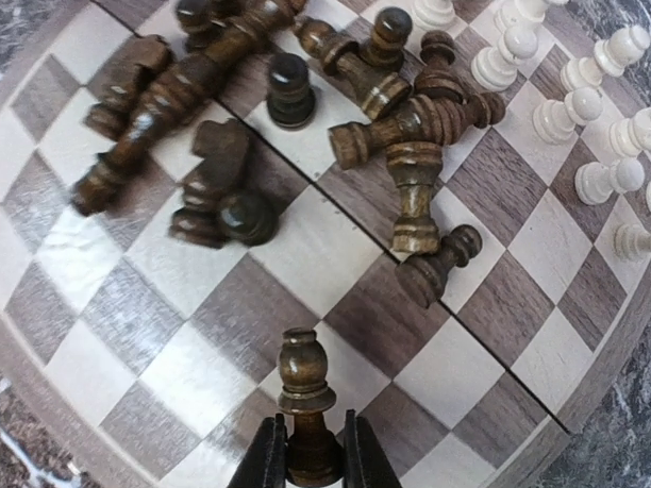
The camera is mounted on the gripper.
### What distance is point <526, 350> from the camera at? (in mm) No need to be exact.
Depth: 112 mm.

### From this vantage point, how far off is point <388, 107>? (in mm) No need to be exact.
Approximately 99 mm.

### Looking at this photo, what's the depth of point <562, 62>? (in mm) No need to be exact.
About 118 mm.

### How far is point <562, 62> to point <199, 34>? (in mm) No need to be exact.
140 mm

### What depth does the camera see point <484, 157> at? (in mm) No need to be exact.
Maybe 114 mm.

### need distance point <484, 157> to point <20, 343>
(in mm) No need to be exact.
About 187 mm.

